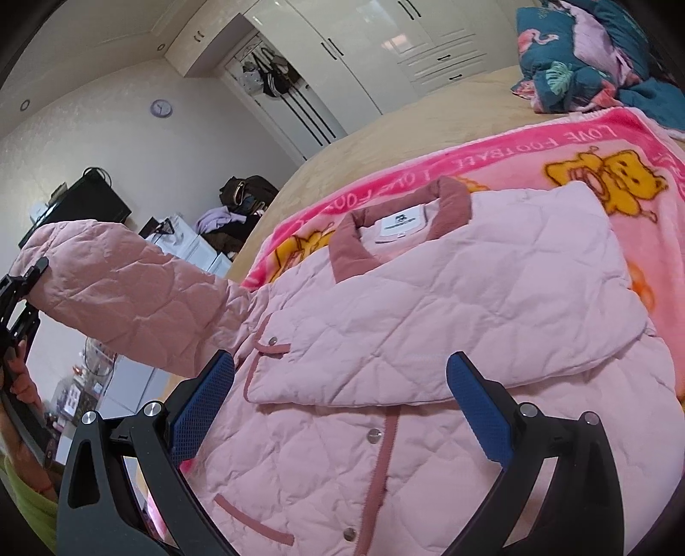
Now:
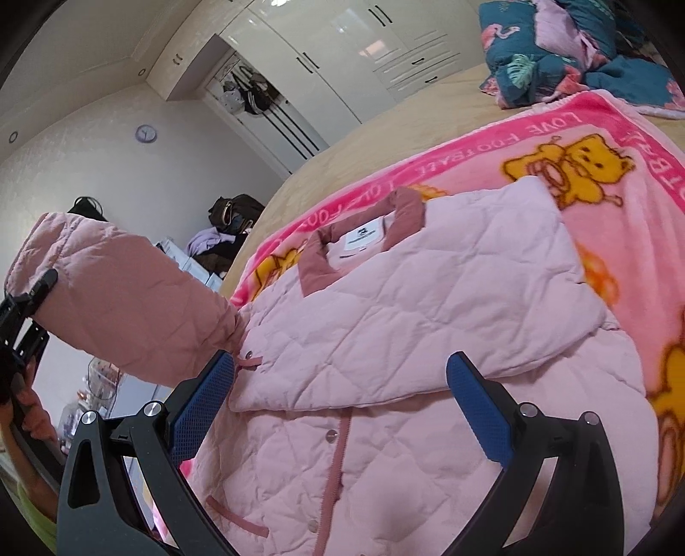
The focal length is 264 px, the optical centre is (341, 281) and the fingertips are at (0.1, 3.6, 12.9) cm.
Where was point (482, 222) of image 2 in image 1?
[540, 219]
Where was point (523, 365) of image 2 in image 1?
[584, 364]
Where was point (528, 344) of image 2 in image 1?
[589, 344]
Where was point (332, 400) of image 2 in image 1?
[381, 397]
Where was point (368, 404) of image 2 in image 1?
[424, 402]
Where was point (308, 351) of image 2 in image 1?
[351, 340]
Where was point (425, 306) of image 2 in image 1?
[488, 299]
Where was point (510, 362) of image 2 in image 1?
[574, 360]
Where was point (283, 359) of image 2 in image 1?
[318, 347]
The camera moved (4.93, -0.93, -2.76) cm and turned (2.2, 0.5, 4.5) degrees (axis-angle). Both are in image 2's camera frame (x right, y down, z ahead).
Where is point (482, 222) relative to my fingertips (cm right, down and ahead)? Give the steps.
Same point in image 1: (540, 219)
Lens distortion: too large to triangulate
Estimated depth ≈ 23.5 cm
Right of the camera ≈ 14.4 cm
Down from the camera ≈ -6.0 cm
Offset = (right, down, depth) - fingertips = (14.4, -6.0, 23.5) - (0.1, 3.6, 12.9) = (14.3, -9.6, 10.6) cm
Would closing now pinch that exact spot? no
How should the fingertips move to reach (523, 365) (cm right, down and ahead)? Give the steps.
Same point in image 1: (584, 364)
Lens distortion: too large to triangulate
Estimated depth ≈ 14.7 cm
Right of the camera ≈ 13.0 cm
Down from the camera ≈ 6.0 cm
Offset = (right, down, depth) - fingertips = (13.0, 6.0, 14.7) - (0.1, 3.6, 12.9) = (12.9, 2.4, 1.8) cm
Would closing now pinch that exact spot? no
